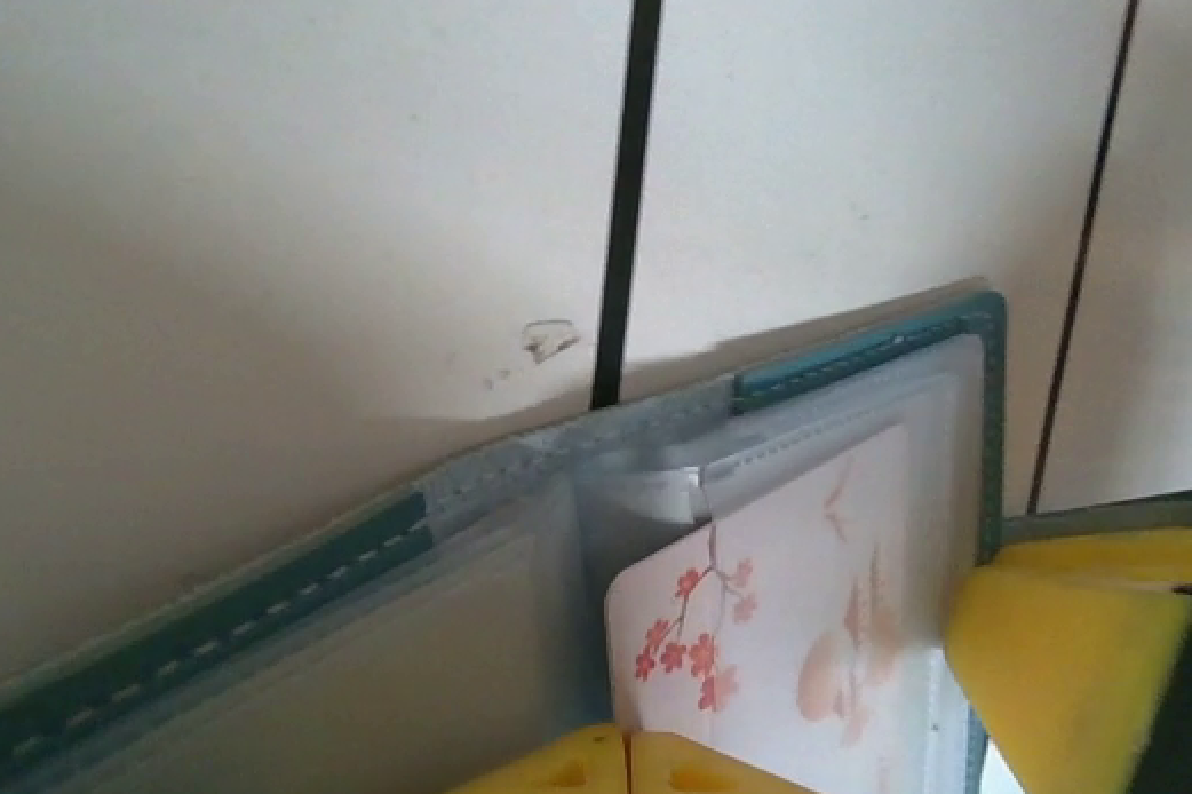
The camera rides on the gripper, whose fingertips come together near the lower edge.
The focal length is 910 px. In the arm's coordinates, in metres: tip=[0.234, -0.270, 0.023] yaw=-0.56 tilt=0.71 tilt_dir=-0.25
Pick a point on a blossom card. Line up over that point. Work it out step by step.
Blossom card: at (765, 639)
Spot straight below the gripper: (564, 733)
Offset right in the picture ≈ 0.028 m
Offset up in the picture ≈ 0.004 m
Picture right, in the arm's axes = (cos(yaw), sin(yaw)) = (cos(-0.56), sin(-0.56)) = (0.847, -0.531)
Picture up, in the arm's axes = (-sin(yaw), cos(yaw)) = (0.531, 0.847)
Move = offset right * picture right + offset up * picture up = 0.028 * (0.847, -0.531) + 0.004 * (0.531, 0.847) = (0.026, -0.011) m
New position = tip + move = (0.234, -0.270) + (0.026, -0.011) = (0.260, -0.281) m
Length of the move = sqrt(0.026^2 + (-0.011)^2) = 0.028 m
Lined up to begin with (within 0.02 m)? 0.028 >= 0.02, so no
